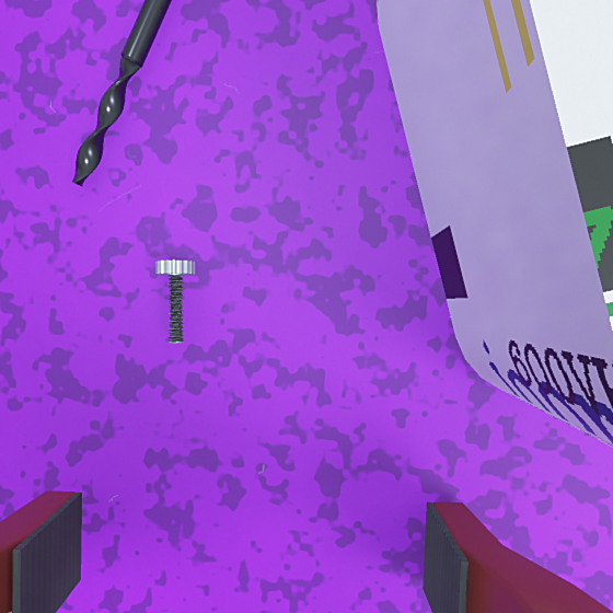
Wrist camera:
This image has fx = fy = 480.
> camera to the point at x=320, y=441 distance pls
Give it in m. Answer in JSON.
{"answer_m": 0.124}
> What's the straight distance from the point at x=320, y=441 over to the bolt @ x=176, y=292? Give it in m. Answer in JSON.
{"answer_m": 0.053}
> Please report the distance between the lens and the bolt @ x=176, y=292. Give it in m. Answer in JSON.
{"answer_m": 0.119}
> What distance separates the point at x=216, y=395 from the point at x=401, y=459? Give it in m. Answer in JSON.
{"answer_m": 0.050}
